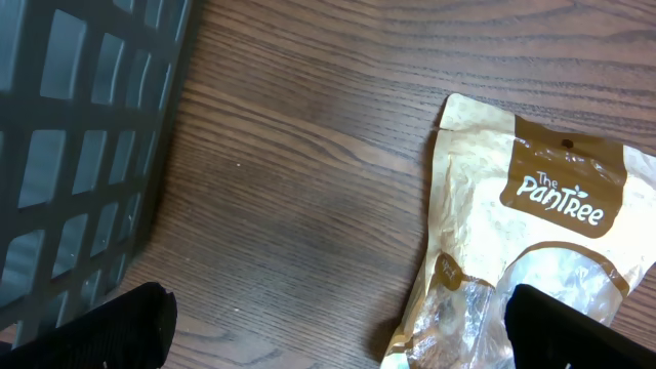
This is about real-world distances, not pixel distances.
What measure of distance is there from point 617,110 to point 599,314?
0.129 metres

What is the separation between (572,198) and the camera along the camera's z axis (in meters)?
0.192

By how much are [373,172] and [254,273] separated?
110 millimetres

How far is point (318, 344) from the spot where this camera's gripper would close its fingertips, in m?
0.169

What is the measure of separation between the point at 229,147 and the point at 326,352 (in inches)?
6.42

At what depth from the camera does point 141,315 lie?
0.081 metres

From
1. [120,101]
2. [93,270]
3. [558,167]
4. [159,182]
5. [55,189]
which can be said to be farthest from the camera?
[159,182]

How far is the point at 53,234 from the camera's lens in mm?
123

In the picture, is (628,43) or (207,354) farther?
(207,354)

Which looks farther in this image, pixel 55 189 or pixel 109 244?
pixel 109 244

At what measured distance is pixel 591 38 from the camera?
207 millimetres

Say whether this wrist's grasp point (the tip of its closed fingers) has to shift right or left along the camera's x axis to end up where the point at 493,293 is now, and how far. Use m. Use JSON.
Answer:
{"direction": "right", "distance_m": 0.099}

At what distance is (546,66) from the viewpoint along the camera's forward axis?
210 millimetres

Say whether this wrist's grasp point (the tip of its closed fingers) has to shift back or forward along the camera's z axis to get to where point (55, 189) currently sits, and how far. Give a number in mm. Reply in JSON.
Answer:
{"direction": "forward", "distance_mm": 21}

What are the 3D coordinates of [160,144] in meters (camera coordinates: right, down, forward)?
(-0.102, -0.025, 0.201)

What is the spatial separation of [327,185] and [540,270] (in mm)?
144

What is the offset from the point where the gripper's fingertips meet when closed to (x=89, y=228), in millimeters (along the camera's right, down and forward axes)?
(-104, -15, 50)

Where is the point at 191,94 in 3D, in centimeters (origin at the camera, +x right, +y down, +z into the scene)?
(-9.3, -6.1, 22.4)

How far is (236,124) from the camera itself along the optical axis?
225mm

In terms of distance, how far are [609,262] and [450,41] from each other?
6.61 inches

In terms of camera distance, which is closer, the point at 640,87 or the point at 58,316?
the point at 58,316

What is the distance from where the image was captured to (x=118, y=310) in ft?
0.244

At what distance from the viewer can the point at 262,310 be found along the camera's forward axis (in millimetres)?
241

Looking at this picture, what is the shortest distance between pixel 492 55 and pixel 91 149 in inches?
8.83

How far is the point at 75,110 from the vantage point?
11.4cm

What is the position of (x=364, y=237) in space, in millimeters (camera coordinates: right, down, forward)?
(24, 36, 230)

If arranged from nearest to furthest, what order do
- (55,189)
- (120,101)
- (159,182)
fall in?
1. (55,189)
2. (120,101)
3. (159,182)
